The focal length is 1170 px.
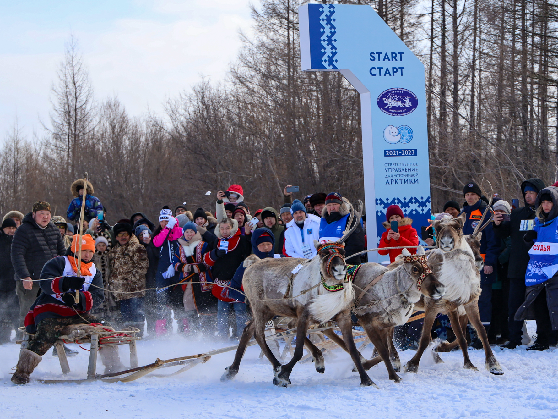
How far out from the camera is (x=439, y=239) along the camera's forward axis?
10.9 meters

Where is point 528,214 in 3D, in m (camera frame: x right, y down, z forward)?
(2.93, 0.06, 13.71)

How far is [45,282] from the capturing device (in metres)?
11.6

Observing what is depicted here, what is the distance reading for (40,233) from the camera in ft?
51.1

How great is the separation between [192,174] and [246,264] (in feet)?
117

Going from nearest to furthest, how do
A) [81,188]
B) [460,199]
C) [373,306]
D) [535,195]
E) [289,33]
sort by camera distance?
[373,306] → [535,195] → [81,188] → [460,199] → [289,33]

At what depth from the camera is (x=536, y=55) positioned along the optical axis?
33112 mm

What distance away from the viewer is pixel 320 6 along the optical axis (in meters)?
16.2

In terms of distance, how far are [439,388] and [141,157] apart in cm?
4555

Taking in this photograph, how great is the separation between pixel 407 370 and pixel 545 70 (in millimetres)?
24211

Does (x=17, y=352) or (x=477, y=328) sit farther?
(x=17, y=352)

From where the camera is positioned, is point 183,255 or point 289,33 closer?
point 183,255

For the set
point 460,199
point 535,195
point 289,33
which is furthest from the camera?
point 289,33

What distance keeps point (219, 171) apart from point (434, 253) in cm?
3376

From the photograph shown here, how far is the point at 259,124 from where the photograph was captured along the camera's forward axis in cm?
4045

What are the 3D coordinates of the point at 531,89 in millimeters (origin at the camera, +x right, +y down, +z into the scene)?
(6997, -3316, 32271)

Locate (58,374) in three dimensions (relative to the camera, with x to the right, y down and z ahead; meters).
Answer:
(-2.26, 1.69, 11.99)

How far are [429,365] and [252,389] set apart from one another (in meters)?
2.39

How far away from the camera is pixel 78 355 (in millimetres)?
14762

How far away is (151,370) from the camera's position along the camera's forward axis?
34.8ft

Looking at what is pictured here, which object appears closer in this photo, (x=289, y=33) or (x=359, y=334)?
(x=359, y=334)

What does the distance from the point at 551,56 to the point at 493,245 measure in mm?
20452

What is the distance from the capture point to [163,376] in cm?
1136
